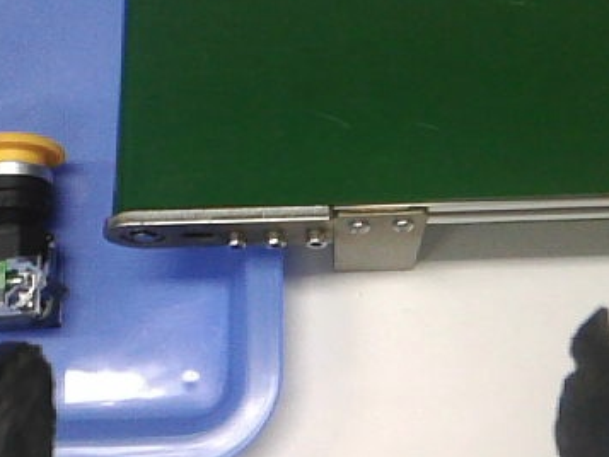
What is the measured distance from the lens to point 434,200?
0.291m

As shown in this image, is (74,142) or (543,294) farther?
(74,142)

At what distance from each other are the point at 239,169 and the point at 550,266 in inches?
5.57

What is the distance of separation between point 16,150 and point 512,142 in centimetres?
19.7

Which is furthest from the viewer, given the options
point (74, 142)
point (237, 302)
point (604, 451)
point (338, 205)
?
point (74, 142)

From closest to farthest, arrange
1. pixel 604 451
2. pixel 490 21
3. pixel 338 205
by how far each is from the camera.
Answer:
pixel 604 451 < pixel 338 205 < pixel 490 21

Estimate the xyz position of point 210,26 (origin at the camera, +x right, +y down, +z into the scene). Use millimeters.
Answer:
(-36, -77, 318)

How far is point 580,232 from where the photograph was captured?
0.354 metres

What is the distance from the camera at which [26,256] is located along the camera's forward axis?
1.089 ft

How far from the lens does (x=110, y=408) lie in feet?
1.113

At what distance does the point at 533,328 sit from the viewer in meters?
0.342

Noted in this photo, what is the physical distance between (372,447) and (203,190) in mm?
122

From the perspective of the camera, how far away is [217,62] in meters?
0.313

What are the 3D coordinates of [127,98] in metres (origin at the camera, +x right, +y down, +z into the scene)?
(-0.066, -0.048, 0.310)

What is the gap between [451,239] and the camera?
1.168 ft

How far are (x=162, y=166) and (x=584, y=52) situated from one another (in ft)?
0.523

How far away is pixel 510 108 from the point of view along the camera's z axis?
30.0 cm

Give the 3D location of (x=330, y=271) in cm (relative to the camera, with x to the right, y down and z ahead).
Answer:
(1.1, 1.8, 35.4)

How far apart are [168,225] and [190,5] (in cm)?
9.0

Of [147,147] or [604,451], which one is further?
[147,147]

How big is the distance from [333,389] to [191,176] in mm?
106

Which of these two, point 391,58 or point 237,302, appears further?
point 237,302

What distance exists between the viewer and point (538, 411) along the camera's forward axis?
1.085 ft
